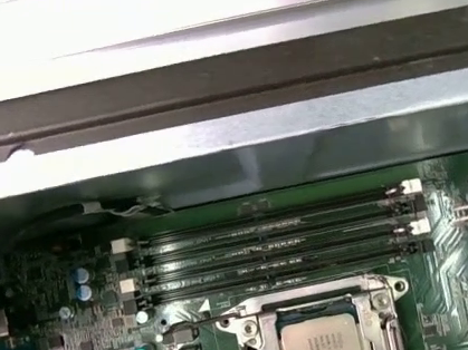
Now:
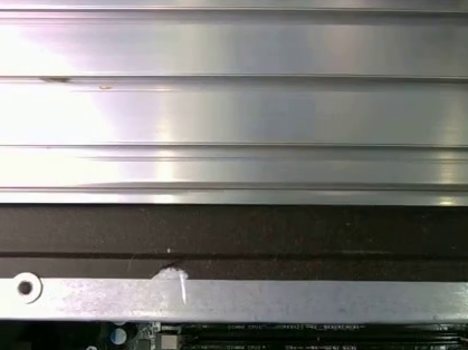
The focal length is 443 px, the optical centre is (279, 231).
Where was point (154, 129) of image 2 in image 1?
hidden
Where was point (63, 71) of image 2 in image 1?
out of view
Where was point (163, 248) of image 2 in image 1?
[7, 134]
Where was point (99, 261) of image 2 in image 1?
out of view
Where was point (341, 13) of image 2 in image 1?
out of view
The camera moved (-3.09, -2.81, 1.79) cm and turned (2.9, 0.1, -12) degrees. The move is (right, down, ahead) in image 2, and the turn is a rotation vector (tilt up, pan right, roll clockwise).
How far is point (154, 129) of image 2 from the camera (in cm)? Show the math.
Same point in image 1: hidden, so can't triangulate
Depth ≈ 25.1 cm
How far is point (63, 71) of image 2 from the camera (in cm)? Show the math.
Same point in image 1: out of view, so can't triangulate
Depth ≈ 25.0 cm
